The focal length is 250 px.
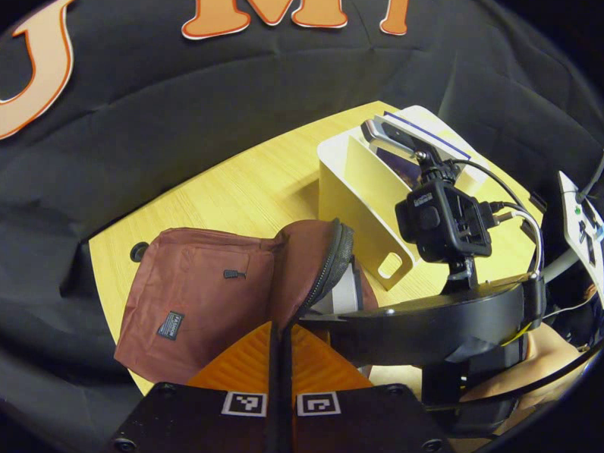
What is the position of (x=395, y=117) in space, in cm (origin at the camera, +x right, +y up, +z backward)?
(15.5, 19.6, -33.2)

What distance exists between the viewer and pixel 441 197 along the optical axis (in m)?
0.15

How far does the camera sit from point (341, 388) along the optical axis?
7.6 cm

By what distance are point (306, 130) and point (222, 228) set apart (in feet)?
1.37

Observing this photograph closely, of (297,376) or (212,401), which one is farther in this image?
(297,376)

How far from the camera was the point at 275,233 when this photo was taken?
480 mm

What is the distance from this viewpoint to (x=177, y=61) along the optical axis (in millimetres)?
268

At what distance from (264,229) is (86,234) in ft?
1.45

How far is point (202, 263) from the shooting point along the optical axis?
34.8 cm

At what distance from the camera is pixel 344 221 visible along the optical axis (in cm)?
41.0

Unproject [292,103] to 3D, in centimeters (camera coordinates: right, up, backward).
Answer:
(-1.5, 35.3, -54.4)

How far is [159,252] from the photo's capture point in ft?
1.11

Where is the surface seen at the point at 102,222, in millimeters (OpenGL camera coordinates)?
(-463, 12, -427)

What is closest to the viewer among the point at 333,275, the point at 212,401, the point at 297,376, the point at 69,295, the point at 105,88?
the point at 212,401

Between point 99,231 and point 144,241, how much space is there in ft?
0.52

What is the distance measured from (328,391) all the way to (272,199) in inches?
19.03

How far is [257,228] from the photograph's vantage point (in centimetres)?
48.6

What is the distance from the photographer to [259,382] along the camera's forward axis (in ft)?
0.26

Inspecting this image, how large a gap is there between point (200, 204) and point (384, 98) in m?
0.82

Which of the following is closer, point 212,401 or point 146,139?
point 212,401

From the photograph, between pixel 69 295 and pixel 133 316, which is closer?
pixel 133 316

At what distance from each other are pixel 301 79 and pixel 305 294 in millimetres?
550

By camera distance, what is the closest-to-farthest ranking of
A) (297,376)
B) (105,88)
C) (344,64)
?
1. (297,376)
2. (105,88)
3. (344,64)
